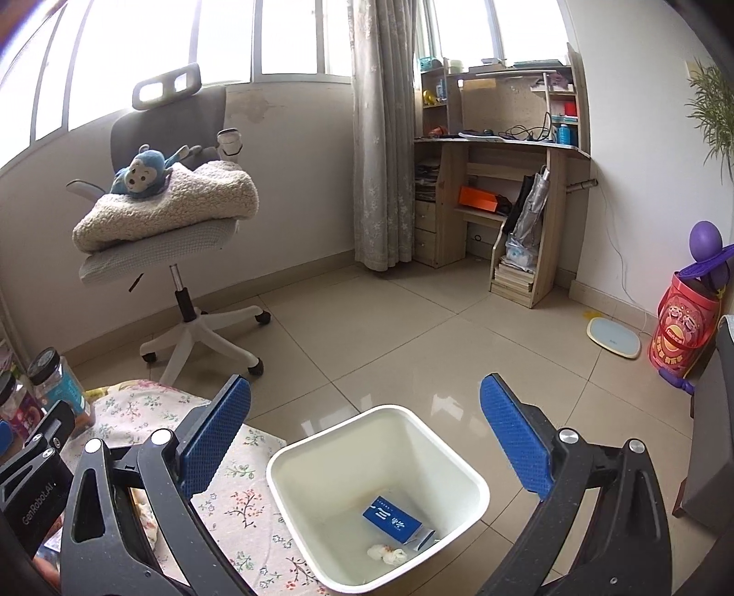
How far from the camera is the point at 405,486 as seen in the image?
44.4 centimetres

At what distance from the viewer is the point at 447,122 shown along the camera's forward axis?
1.40 metres

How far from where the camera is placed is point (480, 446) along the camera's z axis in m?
0.58

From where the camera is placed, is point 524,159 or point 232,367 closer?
point 232,367

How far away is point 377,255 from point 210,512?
127.7cm

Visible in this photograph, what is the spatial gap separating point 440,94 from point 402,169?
699mm

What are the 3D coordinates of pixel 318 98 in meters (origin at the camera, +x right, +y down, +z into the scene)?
(-0.249, -1.034, 1.174)

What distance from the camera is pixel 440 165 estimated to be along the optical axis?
131.2cm

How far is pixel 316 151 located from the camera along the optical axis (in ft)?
4.24

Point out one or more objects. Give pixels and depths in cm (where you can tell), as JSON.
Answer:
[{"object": "tissue wad", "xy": [388, 554]}, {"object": "blue packet", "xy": [392, 525], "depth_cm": 38.0}, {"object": "bin", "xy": [468, 477], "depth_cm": 28.5}]

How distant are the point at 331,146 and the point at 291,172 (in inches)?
10.36

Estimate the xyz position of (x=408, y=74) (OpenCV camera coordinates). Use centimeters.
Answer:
(21.3, -115.6, 110.5)

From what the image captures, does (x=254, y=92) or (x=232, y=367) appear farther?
(x=254, y=92)

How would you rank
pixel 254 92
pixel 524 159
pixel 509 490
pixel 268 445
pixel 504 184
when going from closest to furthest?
pixel 268 445
pixel 509 490
pixel 254 92
pixel 524 159
pixel 504 184

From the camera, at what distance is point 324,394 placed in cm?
78.0

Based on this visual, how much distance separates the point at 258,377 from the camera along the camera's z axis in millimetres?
839

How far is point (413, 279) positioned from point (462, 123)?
1050 millimetres

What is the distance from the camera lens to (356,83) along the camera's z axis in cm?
105.9
